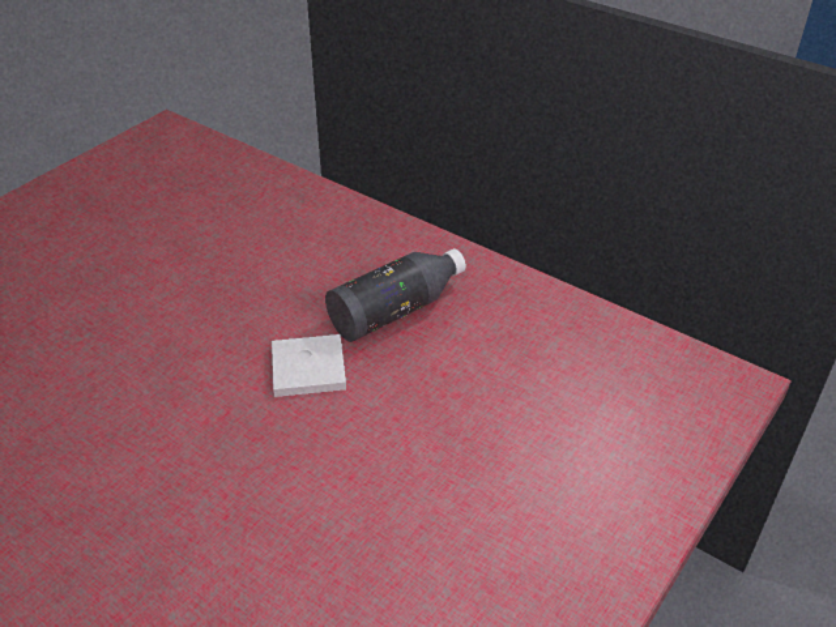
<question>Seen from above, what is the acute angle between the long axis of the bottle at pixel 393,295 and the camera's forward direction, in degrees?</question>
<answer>53</answer>
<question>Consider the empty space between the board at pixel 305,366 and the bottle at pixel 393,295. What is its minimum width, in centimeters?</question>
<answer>0.6</answer>
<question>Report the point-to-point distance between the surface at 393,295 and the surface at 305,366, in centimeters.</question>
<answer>12.7</answer>
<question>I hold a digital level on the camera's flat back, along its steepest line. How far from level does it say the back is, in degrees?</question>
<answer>48</answer>
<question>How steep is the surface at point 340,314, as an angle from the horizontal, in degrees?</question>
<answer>90</answer>
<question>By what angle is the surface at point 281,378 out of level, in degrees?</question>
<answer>0</answer>
